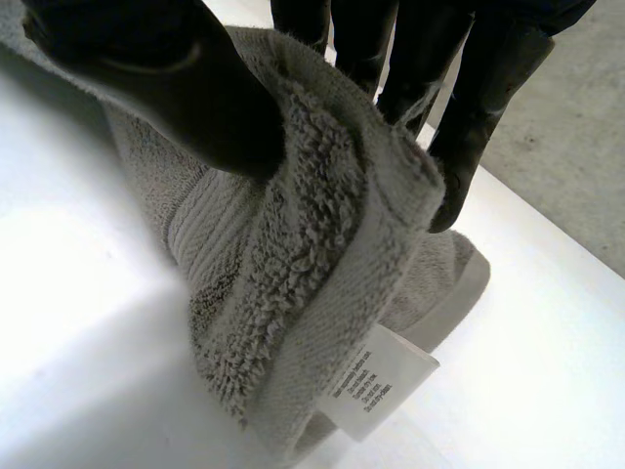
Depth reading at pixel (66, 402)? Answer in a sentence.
It's about 139 mm away.
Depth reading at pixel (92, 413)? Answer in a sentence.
It's about 140 mm away.
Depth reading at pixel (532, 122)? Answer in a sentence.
It's about 596 mm away.
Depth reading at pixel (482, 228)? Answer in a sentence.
It's about 450 mm away.
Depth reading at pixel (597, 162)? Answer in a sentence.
It's about 560 mm away.
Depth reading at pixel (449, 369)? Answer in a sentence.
It's about 242 mm away.
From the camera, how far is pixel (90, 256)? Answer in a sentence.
The camera is 180 mm from pixel (90, 256).
